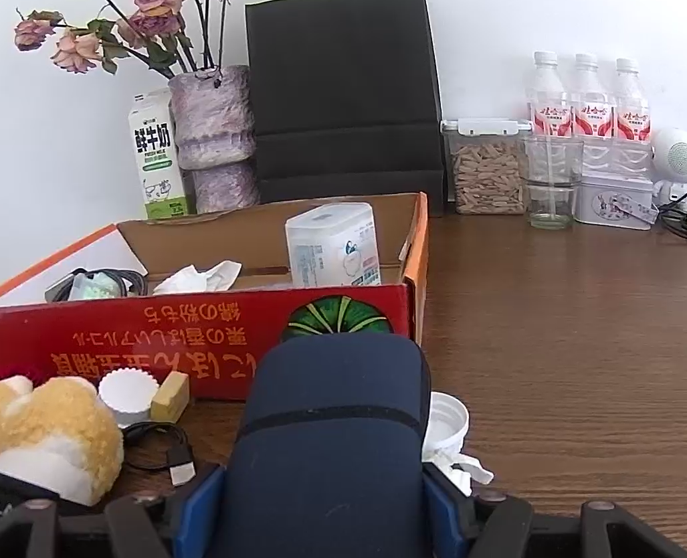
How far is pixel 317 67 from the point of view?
2.055ft

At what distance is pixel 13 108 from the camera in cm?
88.0

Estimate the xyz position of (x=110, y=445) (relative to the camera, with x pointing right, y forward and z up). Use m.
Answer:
(-0.108, 0.202, -0.074)

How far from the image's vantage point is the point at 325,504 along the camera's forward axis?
11.0 cm

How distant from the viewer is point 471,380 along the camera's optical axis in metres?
0.279

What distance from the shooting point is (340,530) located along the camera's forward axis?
10.4cm

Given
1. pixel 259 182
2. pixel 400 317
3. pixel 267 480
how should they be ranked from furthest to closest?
pixel 259 182
pixel 400 317
pixel 267 480

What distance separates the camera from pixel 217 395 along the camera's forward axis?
277 millimetres

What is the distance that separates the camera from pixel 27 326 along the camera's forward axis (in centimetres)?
28.5

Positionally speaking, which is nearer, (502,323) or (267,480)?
(267,480)

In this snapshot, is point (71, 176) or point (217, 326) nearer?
point (217, 326)

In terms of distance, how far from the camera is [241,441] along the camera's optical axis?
0.134 meters

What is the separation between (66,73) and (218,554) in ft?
3.333

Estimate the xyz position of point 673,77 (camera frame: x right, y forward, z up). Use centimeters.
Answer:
(49.2, 58.3, 32.3)

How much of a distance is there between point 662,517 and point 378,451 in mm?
142

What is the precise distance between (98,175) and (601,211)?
2.866 ft

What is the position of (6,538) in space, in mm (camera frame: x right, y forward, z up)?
(-60, 64, -43)

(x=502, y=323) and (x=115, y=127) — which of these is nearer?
(x=502, y=323)

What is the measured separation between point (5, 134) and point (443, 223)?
97.0cm

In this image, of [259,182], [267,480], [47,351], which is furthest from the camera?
[259,182]

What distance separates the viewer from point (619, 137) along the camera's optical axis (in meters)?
0.602

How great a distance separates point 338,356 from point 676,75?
0.739 m

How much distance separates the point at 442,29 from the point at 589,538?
727 millimetres
